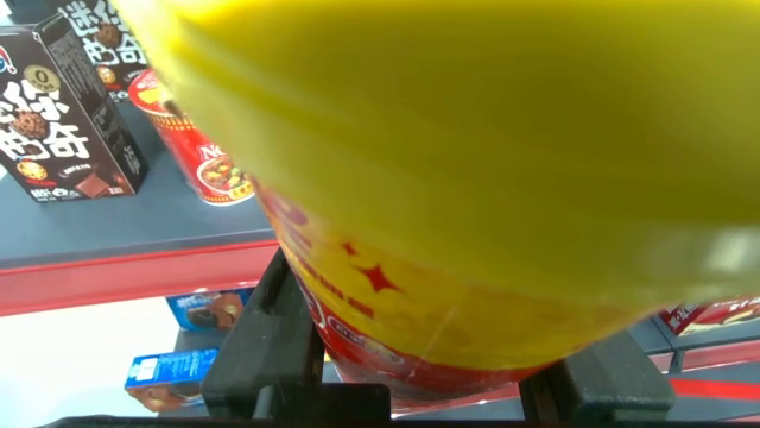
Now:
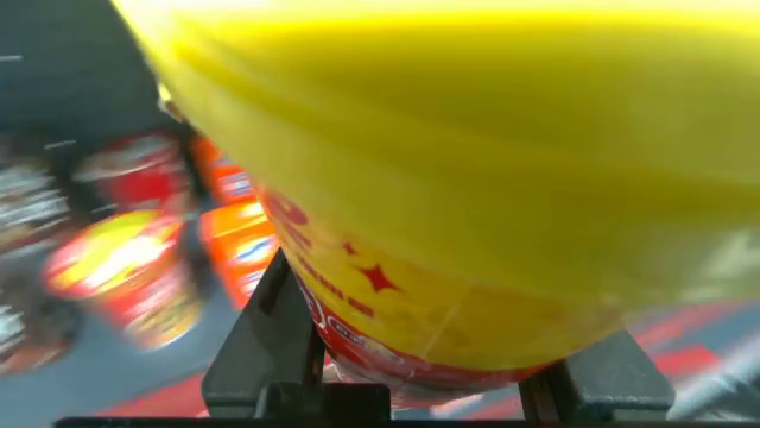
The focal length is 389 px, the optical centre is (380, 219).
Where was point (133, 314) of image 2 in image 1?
[207, 154]
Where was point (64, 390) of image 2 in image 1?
[133, 222]
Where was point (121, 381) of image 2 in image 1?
[185, 226]
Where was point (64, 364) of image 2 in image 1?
[137, 199]
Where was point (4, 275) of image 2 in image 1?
[95, 90]
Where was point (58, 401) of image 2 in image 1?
[126, 230]
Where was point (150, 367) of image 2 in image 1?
[213, 221]
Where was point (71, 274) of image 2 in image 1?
[155, 92]
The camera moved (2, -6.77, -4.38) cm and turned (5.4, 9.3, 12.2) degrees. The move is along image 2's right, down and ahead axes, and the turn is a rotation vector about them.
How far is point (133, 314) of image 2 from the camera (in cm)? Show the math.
Same point in image 1: (207, 154)
Lens distortion: small
Without the rotation = (207, 154) rotated by (-5.4, -9.3, -12.2) degrees = (120, 235)
Disparity in y = 235 - 314 = -79 px
Pixels from centre = 235 - 219 = 16 px
Depth = (focal length · move down - pixels from centre · move ahead) / disparity = (389 · (-6.77) - 16 · (-4.38)) / (-79) = (-2633.53 - (-70.08)) / (-79) = -2563.45 / (-79) = 32.4 cm
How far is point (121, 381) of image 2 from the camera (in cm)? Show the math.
Same point in image 1: (185, 226)
Lens distortion: small
Without the rotation = (185, 226) rotated by (-5.4, -9.3, -12.2) degrees = (107, 319)
Disparity in y = 319 - 381 = -62 px
Pixels from centre = 319 - 219 = 100 px
Depth = (focal length · move down - pixels from centre · move ahead) / disparity = (389 · (-6.77) - 100 · (-4.38)) / (-62) = (-2633.53 - (-438)) / (-62) = -2195.53 / (-62) = 35.4 cm
